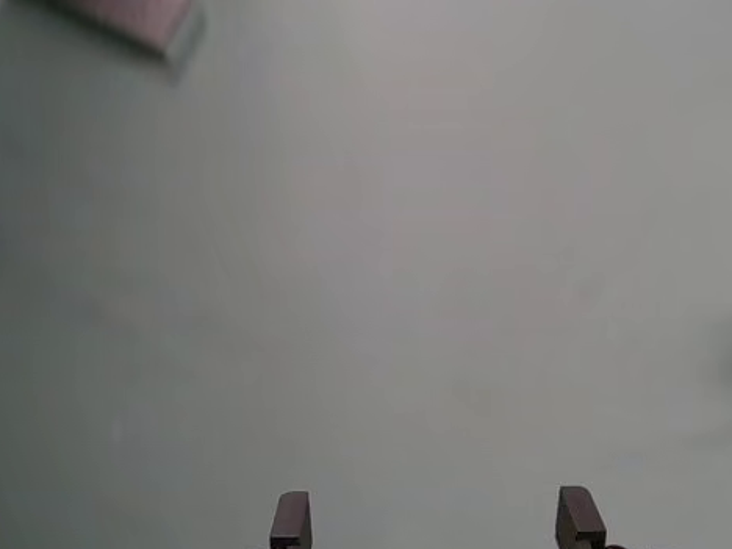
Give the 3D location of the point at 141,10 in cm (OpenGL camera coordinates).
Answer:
(-27.5, 32.5, -76.7)

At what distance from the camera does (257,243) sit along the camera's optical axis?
0.757m

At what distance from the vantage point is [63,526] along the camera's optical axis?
746mm

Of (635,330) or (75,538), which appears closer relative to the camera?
(635,330)

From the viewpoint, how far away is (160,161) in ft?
2.571

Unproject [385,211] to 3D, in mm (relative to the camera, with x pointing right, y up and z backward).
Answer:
(24, 75, -743)

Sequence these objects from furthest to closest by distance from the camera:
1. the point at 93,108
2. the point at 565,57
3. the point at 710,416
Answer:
the point at 93,108 → the point at 565,57 → the point at 710,416

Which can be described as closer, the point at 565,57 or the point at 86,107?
the point at 565,57

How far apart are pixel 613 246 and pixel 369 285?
11.39 inches

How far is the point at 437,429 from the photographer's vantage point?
0.709 metres

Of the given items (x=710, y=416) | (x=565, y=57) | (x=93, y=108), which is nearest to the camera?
(x=710, y=416)

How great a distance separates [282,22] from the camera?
78.6 cm

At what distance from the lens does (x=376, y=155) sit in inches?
29.58

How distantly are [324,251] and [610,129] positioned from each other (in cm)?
37.1

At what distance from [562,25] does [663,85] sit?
0.141 m

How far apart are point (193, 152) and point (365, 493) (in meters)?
0.465

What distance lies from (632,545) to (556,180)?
0.426 m

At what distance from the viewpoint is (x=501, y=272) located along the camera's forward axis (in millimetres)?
718

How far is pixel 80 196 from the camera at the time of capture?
0.791m

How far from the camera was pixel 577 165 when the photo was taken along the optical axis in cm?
72.1

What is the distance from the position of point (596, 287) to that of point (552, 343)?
83 mm

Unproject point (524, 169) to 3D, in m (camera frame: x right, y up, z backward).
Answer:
(0.189, 0.125, -0.727)

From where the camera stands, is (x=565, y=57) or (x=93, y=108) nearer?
(x=565, y=57)
